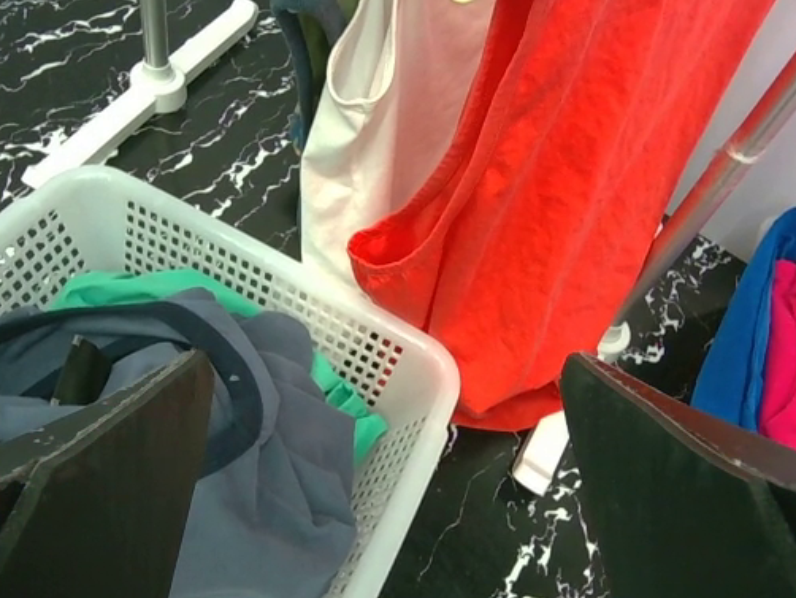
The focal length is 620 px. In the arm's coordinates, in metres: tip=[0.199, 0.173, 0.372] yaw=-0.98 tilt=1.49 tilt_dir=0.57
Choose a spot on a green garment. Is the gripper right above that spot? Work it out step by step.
Green garment: pixel (99, 287)
Going straight down, the gripper lands at: (302, 567)
Gap right in the image ≈ -0.161 m
Gap up in the image ≈ 0.195 m
Image right, in the arm's axes = (cos(yaw), sin(yaw)) = (cos(-0.98), sin(-0.98)) = (0.557, -0.830)
Image up, in the arm's axes = (-sin(yaw), cos(yaw)) = (0.830, 0.557)
Move = gap right · image right + gap up · image up = -0.161 · (0.557, -0.830) + 0.195 · (0.830, 0.557) = (0.072, 0.242) m
Target = tip + move = (0.199, 0.173) + (0.072, 0.242) = (0.271, 0.415) m
Distance to move = √(0.072² + 0.242²) = 0.252 m
Lined up (within 0.02 m)? 0.252 ≥ 0.02, so no
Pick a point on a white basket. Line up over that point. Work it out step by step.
White basket: pixel (102, 219)
Going straight down, the gripper lands at: (302, 567)
Gap right in the image ≈ -0.176 m
Gap up in the image ≈ 0.263 m
Image right, in the arm's axes = (cos(yaw), sin(yaw)) = (cos(-0.98), sin(-0.98)) = (0.557, -0.830)
Image up, in the arm's axes = (-sin(yaw), cos(yaw)) = (0.830, 0.557)
Move = gap right · image right + gap up · image up = -0.176 · (0.557, -0.830) + 0.263 · (0.830, 0.557) = (0.120, 0.293) m
Target = tip + move = (0.199, 0.173) + (0.120, 0.293) = (0.319, 0.466) m
Distance to move = √(0.120² + 0.293²) = 0.317 m
Already lined up (within 0.02 m)? 0.317 ≥ 0.02, so no
